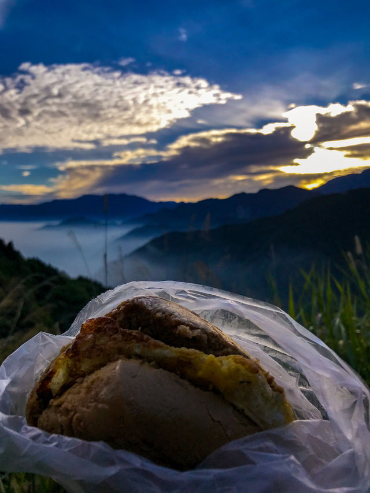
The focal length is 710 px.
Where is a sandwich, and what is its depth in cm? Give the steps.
Location: (155, 385)
Edge pixels: (40, 378), (285, 397)
Apparent size = sqrt((285 - 40)**2 + (397 - 378)**2) = 246 px
Actual size ~ 10.4 cm
Depth = focal length * actual size / apparent size = 710 * 10.4 / 246 = 30.0 cm
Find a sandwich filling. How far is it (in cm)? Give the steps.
Location: (169, 359)
Edge pixels: (58, 356), (282, 391)
Apparent size = sqrt((282 - 58)**2 + (391 - 356)**2) = 227 px
Actual size ~ 9.7 cm
Depth = focal length * actual size / apparent size = 710 * 9.7 / 227 = 30.3 cm
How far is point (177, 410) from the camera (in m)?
0.288
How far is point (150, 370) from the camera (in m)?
0.296
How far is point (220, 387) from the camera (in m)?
0.299
